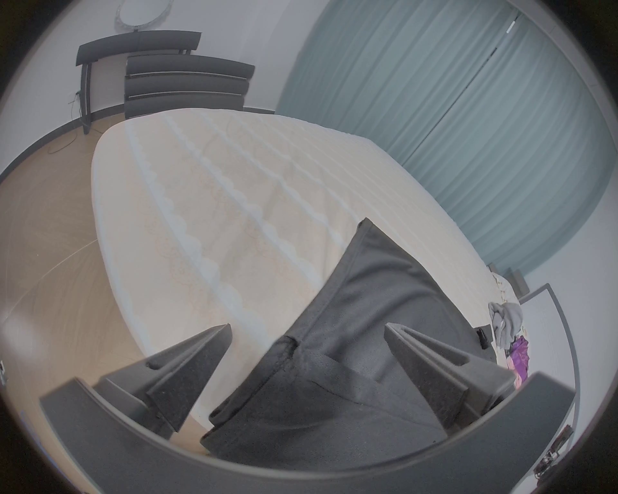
Compute the depth of pixel (276, 249) in camera coordinates. No need to be exact. Write numbers in words. seventeen centimetres
How far away from the viewer does pixel (253, 321) sit? No need to be exact. Write numbers in words. twelve centimetres
How far are pixel (398, 121) and pixel (341, 263) from each other? No need to be exact. Write numbers in words. one hundred sixty-two centimetres
Camera-to-pixel (410, 334) range? No need to be exact. Write numbers in words. seven centimetres
How far is pixel (166, 155) located from pixel (276, 249)? No need to be exact. Write numbers in words. twenty-one centimetres
Checking: how far is pixel (341, 283) from pixel (410, 334)? No need to be exact. Write numbers in words. eleven centimetres
Camera-to-pixel (341, 283) range? No need to be exact. Write numbers in words. eighteen centimetres
